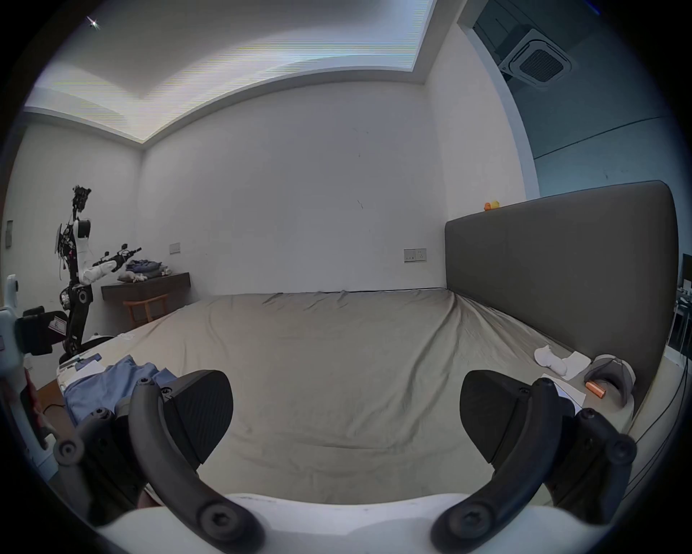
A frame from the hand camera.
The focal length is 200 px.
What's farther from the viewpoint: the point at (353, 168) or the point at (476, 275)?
point at (353, 168)
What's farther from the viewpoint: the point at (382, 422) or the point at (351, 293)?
point at (351, 293)
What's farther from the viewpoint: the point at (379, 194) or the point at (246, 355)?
point at (379, 194)
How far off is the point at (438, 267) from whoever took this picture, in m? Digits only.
1.49
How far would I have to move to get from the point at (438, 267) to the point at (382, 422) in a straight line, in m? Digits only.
1.37
